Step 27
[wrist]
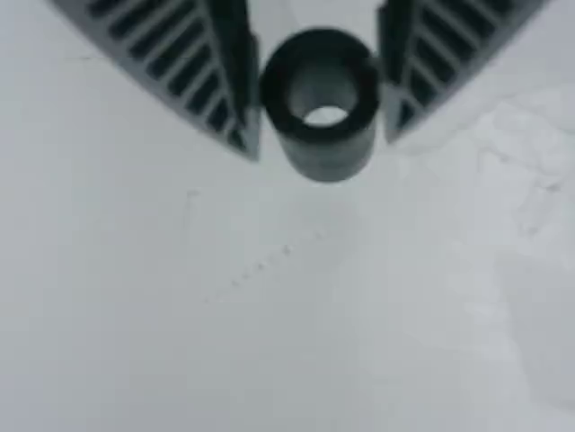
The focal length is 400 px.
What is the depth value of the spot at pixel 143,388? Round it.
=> 20 centimeters
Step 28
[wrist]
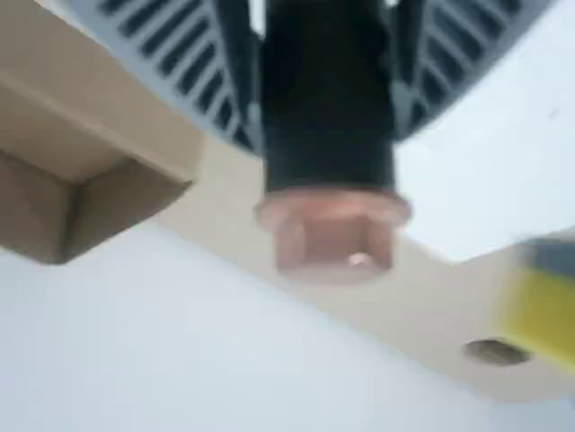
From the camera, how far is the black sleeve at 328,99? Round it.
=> 12 centimeters
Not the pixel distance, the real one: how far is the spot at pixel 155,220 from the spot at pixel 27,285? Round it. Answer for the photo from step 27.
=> 8 centimeters
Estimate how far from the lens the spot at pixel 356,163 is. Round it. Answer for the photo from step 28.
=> 11 centimeters
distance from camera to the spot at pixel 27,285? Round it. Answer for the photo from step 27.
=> 22 centimeters
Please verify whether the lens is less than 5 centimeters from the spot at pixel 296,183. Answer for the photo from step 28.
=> No
